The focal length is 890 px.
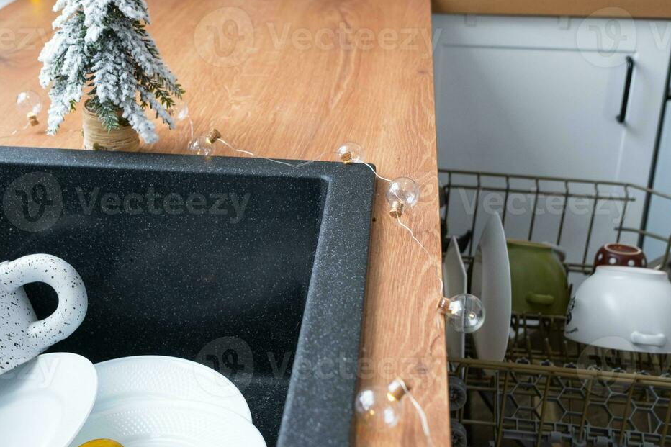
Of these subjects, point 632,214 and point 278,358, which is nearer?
point 278,358

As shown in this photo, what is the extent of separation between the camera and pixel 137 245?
869 millimetres

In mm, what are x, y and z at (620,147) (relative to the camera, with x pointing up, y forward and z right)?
(142, 1696, 527)

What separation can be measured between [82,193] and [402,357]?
1.31 feet

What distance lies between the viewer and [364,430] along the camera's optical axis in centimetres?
54

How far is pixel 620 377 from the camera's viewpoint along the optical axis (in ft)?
2.70

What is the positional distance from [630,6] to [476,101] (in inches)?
12.1

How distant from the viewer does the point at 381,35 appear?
53.2 inches

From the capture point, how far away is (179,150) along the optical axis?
0.90 meters

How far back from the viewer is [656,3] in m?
1.56

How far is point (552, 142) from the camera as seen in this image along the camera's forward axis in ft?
5.63

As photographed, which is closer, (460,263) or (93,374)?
(93,374)

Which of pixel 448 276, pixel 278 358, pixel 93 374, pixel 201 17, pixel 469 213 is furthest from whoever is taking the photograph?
pixel 469 213

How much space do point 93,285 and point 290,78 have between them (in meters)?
0.41

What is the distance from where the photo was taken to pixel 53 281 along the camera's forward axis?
77cm

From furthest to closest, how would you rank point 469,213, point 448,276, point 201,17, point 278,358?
point 469,213 > point 201,17 > point 448,276 > point 278,358

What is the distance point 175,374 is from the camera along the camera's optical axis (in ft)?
2.69

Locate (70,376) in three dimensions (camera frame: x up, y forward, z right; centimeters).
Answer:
(-13, 77, -23)

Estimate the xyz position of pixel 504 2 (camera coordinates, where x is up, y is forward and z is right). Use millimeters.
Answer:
(387, 1582, 294)

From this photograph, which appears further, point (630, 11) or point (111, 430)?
point (630, 11)

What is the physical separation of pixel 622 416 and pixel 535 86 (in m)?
0.79

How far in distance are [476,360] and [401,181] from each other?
7.1 inches

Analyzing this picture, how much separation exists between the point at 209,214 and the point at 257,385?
0.59 feet
